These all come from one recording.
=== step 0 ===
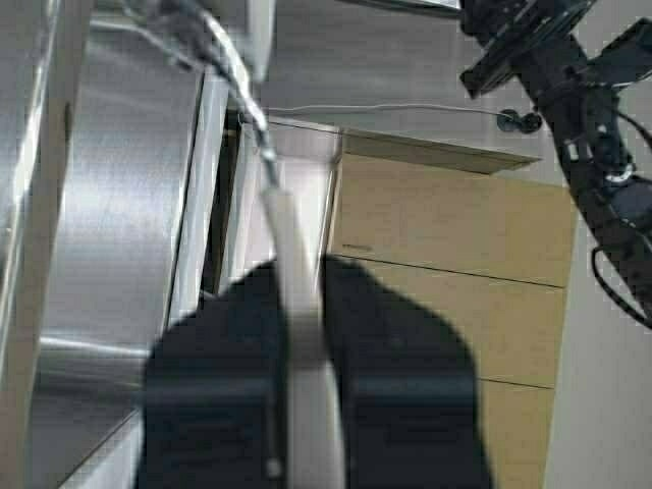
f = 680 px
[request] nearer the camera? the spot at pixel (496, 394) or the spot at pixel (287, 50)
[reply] the spot at pixel (287, 50)
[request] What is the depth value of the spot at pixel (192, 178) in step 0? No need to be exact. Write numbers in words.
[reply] seventy-two centimetres
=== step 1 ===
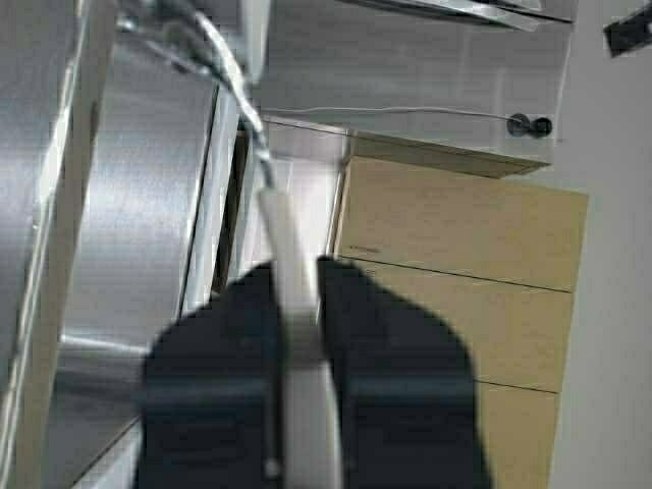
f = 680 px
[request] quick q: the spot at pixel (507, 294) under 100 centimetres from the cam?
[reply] no
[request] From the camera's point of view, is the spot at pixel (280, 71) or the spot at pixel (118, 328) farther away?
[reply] the spot at pixel (280, 71)
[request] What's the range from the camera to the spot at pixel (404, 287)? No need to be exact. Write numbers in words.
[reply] two hundred thirteen centimetres
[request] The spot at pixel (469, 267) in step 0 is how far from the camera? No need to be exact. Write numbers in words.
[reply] two hundred thirteen centimetres
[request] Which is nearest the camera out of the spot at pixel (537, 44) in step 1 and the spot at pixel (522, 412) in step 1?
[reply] the spot at pixel (537, 44) in step 1
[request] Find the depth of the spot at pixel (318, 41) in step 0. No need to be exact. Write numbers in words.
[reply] one hundred eighty-four centimetres
